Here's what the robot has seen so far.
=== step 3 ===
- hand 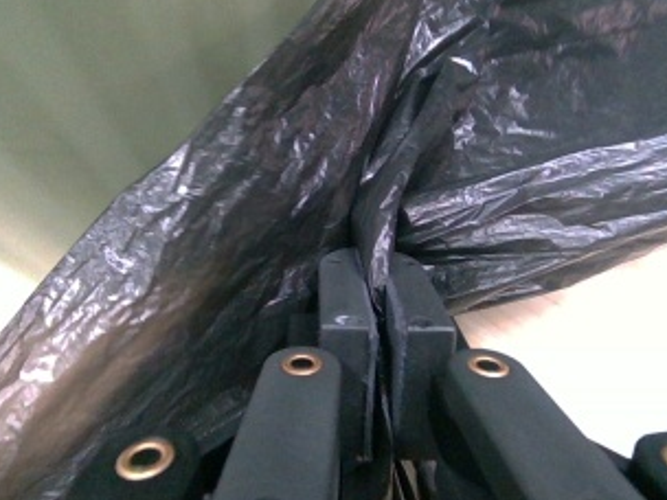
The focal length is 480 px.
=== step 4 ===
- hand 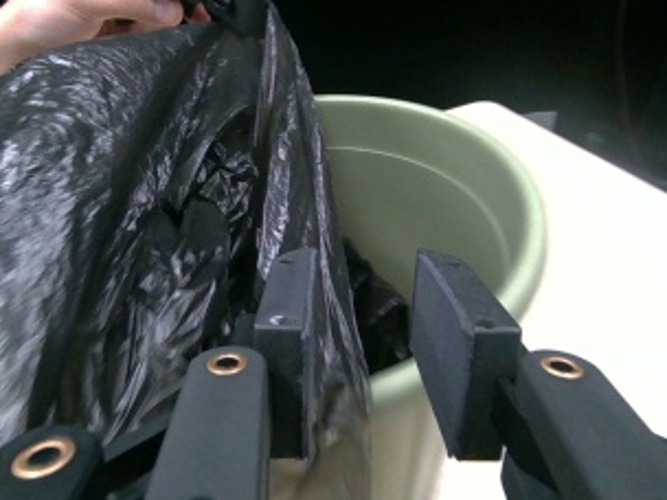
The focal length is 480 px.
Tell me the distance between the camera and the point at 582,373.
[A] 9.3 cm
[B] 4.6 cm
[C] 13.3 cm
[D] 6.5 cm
[D]

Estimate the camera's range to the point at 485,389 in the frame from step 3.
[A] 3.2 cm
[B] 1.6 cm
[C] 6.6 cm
[C]

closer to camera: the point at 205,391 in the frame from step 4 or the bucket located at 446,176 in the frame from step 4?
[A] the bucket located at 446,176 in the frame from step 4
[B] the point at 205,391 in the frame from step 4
[B]

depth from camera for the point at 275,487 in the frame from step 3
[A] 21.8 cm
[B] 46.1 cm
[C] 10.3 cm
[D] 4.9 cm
[D]

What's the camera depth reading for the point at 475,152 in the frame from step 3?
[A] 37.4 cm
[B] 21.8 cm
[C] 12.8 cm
[C]

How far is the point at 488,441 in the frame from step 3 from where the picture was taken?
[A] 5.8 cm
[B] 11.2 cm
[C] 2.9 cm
[A]

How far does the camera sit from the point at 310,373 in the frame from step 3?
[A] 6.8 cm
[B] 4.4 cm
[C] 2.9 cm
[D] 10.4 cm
[A]

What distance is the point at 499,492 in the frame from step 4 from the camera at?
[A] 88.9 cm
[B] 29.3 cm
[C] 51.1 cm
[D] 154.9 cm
[B]

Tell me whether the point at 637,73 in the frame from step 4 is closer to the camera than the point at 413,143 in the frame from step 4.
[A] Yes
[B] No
[B]

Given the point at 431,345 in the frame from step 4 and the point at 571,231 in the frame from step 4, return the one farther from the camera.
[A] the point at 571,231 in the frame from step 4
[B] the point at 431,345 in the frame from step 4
[A]

